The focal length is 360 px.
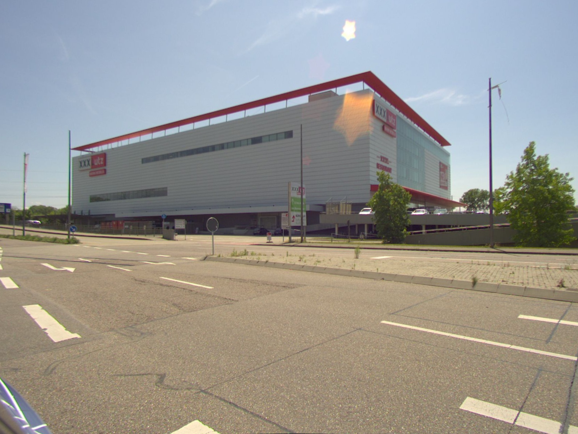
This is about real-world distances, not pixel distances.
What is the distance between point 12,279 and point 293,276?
9.47 metres

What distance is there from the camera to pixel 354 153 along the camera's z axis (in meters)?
70.2

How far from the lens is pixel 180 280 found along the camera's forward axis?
11.4m

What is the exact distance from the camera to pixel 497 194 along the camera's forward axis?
28.0 meters

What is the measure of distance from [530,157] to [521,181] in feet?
6.18

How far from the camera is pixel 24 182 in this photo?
4937cm

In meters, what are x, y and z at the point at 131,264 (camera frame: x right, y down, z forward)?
(-7.84, 2.31, 18.12)

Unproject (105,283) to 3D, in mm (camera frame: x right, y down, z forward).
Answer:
(-5621, 1960, 11154)

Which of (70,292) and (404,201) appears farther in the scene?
(404,201)

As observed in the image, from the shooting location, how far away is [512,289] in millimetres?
7573

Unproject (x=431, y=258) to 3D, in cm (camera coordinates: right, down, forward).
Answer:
(843, 237, 2113)

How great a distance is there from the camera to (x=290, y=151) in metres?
79.0

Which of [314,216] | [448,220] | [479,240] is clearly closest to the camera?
[479,240]

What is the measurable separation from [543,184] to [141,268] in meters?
26.7

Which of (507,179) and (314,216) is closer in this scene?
(507,179)

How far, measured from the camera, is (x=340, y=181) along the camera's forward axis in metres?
71.8

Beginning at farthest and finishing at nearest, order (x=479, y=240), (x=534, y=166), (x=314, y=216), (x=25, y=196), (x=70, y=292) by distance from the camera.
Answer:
(x=314, y=216) > (x=25, y=196) > (x=479, y=240) > (x=534, y=166) > (x=70, y=292)

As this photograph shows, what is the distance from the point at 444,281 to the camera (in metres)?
8.89

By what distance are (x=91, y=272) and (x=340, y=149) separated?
204ft

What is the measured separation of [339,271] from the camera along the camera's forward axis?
1139cm

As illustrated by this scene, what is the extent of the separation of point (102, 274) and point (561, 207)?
96.1 feet

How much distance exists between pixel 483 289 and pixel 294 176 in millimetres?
71037
